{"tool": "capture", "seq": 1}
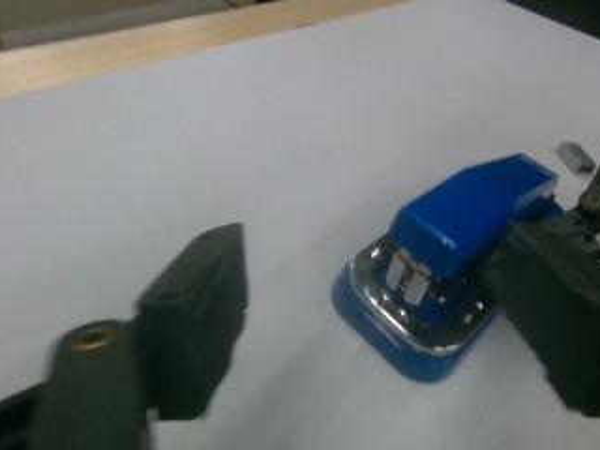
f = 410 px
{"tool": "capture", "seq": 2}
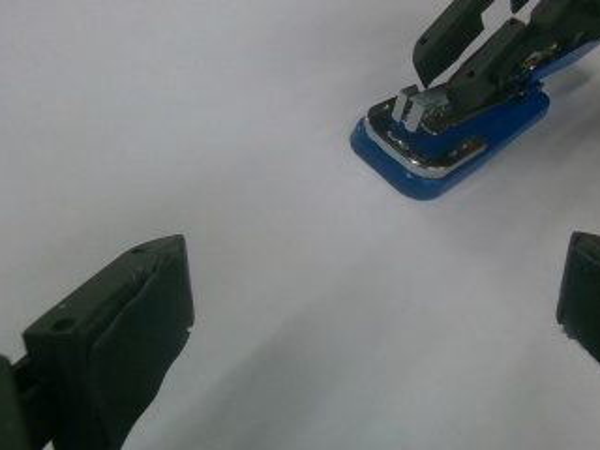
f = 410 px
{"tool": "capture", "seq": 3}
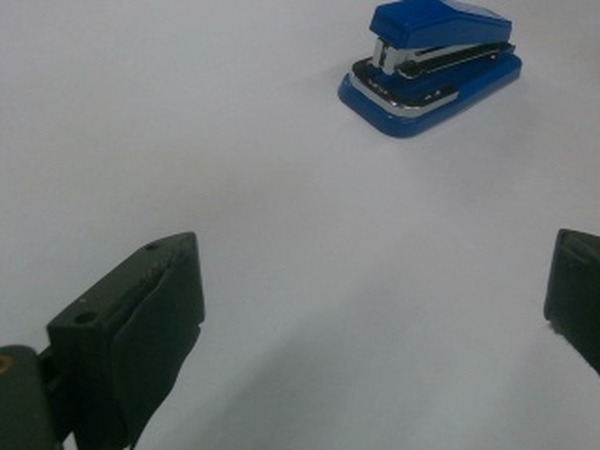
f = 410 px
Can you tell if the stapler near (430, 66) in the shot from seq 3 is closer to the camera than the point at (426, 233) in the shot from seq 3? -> no
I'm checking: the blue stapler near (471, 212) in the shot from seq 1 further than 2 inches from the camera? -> yes
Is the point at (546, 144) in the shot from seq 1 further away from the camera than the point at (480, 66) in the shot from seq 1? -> no
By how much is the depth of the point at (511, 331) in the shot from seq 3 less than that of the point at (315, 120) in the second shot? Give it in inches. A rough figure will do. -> 3 inches
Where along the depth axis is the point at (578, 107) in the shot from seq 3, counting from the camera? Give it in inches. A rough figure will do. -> 10 inches
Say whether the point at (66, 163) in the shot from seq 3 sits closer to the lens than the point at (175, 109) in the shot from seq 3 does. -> yes
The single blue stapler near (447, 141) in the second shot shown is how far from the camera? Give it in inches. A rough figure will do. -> 8 inches
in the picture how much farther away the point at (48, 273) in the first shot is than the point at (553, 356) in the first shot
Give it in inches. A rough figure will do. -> 4 inches
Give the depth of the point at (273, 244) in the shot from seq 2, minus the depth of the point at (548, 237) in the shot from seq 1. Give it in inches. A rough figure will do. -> 4 inches
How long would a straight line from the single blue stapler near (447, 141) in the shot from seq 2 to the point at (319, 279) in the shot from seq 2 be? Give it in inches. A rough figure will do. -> 4 inches
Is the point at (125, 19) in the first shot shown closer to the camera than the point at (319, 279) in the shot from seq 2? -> no
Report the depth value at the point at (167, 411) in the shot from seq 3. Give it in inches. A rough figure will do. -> 5 inches
